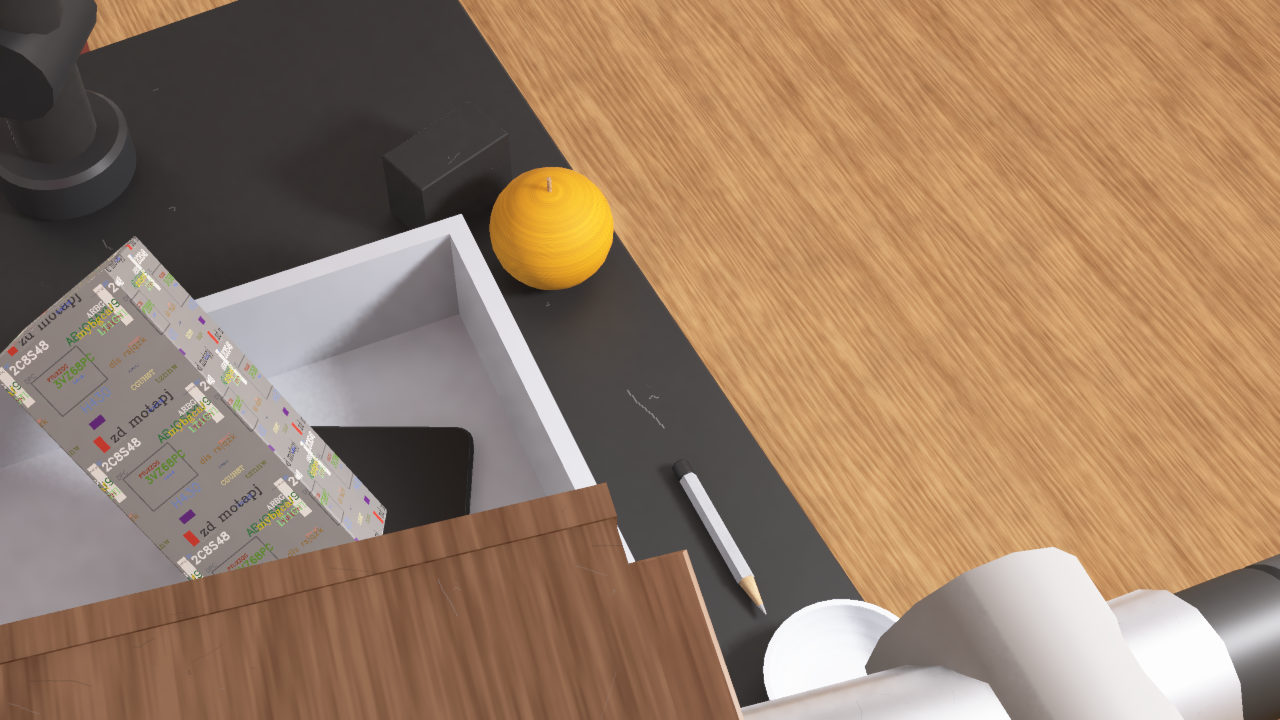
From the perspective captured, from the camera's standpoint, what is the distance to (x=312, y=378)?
1095 mm

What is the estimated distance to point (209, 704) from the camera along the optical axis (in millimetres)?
310

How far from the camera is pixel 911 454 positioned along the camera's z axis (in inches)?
85.76

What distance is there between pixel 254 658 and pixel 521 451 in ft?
2.461

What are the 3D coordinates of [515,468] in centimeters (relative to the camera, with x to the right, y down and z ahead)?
(-6.8, 5.9, 105.9)

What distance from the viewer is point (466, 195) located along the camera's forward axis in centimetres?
115.0

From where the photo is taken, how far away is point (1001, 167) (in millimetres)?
2433

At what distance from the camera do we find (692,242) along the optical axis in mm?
2360

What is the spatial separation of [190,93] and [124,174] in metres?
0.086

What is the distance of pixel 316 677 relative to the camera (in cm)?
31.3

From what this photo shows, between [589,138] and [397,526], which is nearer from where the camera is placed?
[397,526]

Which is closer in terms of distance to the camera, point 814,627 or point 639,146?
point 814,627

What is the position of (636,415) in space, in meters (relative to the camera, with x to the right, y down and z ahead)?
(-0.002, 0.031, 1.083)

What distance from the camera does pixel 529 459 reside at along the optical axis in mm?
1062

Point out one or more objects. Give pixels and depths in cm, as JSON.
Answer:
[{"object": "pencil", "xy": [717, 530], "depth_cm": 102.9}]

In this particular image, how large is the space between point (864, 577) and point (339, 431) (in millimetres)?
1116

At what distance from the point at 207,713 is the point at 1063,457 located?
6.381ft

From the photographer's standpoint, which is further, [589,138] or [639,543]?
[589,138]
